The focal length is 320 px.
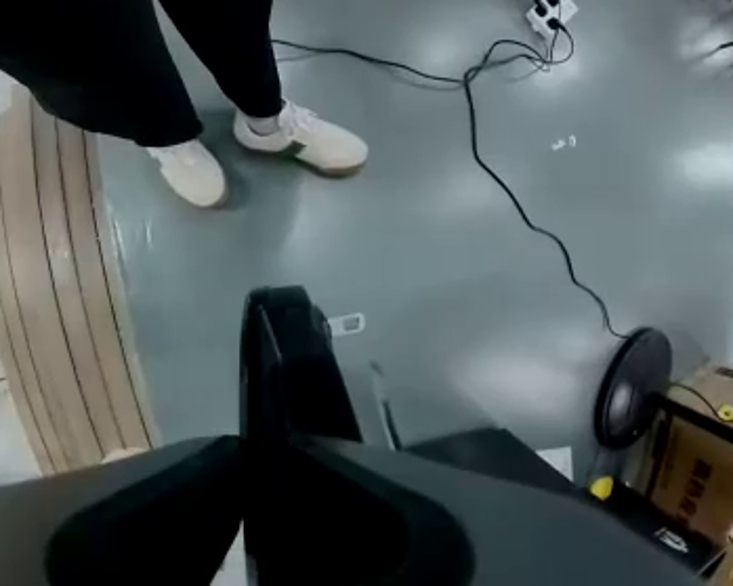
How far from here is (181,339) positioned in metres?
0.62

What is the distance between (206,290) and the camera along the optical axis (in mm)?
623

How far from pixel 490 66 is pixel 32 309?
56.36 inches

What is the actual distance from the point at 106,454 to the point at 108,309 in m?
0.48

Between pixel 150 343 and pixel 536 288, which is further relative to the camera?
pixel 536 288

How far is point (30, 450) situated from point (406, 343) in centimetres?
133.4

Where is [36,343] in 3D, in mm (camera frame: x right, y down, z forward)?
(-928, 162, 591)

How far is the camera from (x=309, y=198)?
66.0cm

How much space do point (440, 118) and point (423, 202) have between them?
20.8 cm

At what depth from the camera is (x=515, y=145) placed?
0.78 m

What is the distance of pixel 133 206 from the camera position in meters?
0.55

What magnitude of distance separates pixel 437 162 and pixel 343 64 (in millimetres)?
311

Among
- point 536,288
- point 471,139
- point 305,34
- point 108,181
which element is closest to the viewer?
point 108,181

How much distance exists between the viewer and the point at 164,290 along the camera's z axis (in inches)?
23.45

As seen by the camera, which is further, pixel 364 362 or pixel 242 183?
pixel 364 362

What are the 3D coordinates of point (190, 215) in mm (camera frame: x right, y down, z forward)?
(-367, -170, 592)

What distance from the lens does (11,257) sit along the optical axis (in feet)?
1.78

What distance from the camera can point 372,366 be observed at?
747 millimetres

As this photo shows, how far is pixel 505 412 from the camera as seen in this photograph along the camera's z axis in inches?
34.28

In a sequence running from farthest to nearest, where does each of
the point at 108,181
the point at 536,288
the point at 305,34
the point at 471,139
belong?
the point at 536,288 → the point at 471,139 → the point at 305,34 → the point at 108,181

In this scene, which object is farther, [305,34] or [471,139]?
[471,139]

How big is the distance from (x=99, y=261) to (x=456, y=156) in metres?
0.93

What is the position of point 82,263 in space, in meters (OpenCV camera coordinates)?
(-0.723, -0.077, 0.606)
